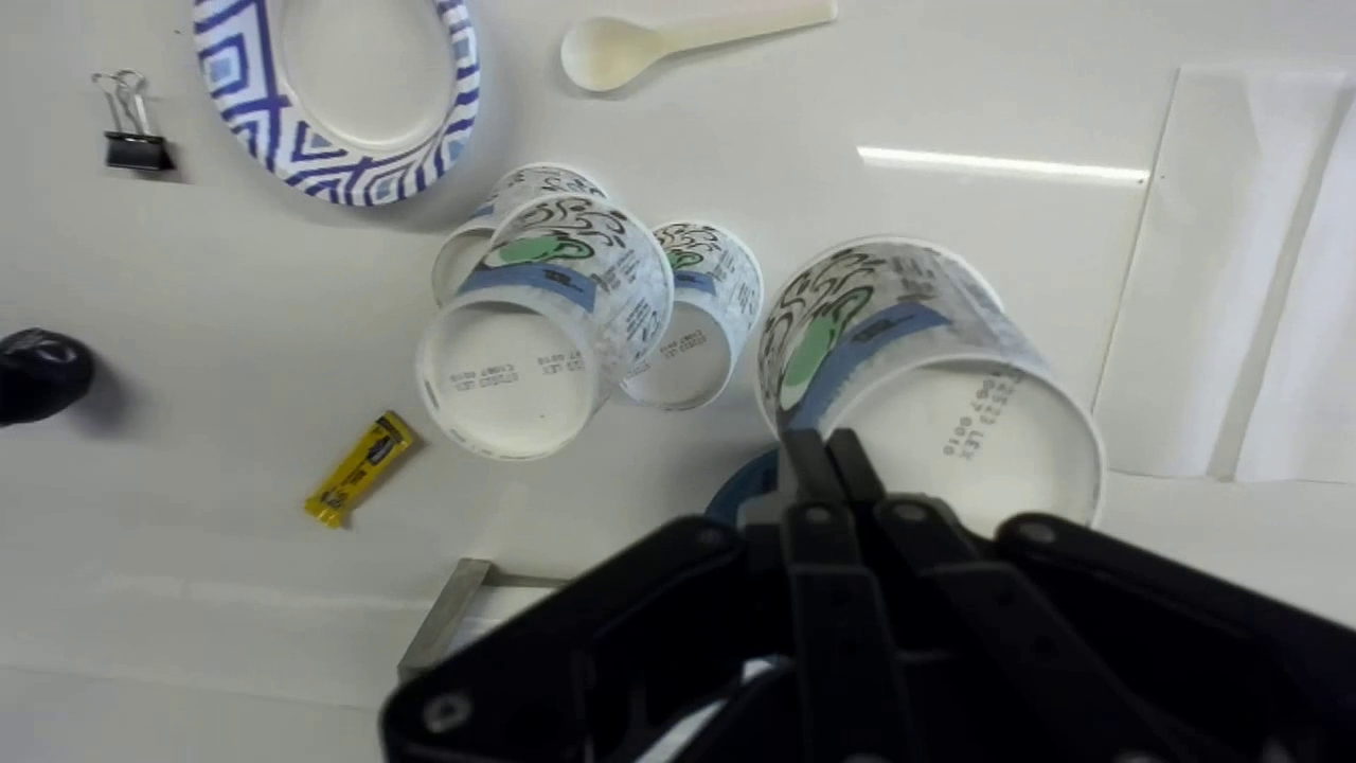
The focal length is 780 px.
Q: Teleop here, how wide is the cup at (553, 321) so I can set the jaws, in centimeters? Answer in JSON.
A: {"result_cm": 6.1}
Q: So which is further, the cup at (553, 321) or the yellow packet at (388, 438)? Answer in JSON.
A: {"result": "yellow packet"}
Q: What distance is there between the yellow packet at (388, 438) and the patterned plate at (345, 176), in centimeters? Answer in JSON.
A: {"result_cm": 18.0}
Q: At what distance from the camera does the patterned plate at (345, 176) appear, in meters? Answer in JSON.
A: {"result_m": 0.440}
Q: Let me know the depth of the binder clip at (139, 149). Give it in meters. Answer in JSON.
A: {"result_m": 0.460}
